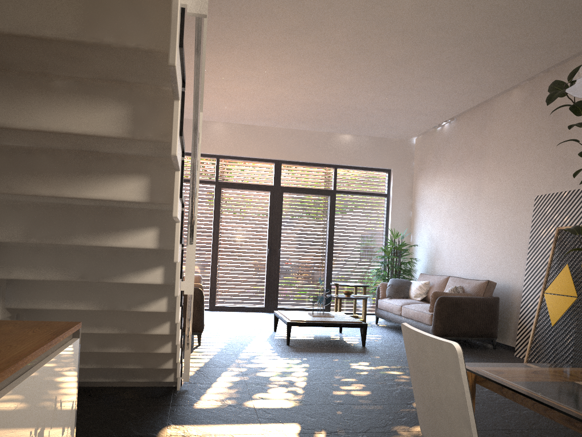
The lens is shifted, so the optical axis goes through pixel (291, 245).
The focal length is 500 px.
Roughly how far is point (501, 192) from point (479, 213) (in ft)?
1.99

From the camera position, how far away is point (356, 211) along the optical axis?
393 inches

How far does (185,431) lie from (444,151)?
7148 millimetres

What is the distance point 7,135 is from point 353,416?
113 inches

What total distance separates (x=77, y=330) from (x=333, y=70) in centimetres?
535

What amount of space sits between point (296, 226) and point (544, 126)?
15.6 feet

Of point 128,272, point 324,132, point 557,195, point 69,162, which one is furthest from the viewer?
point 324,132

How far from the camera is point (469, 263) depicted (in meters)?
7.82

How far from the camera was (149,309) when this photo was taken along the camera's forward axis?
270cm

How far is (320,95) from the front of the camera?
7228mm

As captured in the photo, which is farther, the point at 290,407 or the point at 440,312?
the point at 440,312

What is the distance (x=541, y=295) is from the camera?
228 inches

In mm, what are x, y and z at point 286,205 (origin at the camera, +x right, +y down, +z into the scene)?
(-93, -782, 9718)

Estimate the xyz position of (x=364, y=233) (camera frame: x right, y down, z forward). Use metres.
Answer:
(1.45, -0.26, 10.00)

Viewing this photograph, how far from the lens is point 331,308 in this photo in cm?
987

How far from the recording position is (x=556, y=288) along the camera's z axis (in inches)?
220

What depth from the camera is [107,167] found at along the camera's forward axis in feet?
5.97

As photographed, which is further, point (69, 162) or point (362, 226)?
point (362, 226)

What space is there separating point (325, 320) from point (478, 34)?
3.66 meters

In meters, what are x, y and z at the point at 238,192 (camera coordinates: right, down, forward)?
(-0.99, -1.03, 9.55)

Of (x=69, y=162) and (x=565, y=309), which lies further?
(x=565, y=309)

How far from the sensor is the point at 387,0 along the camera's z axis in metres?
4.46

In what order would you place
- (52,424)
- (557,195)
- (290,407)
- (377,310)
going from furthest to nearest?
(377,310) > (557,195) > (290,407) > (52,424)
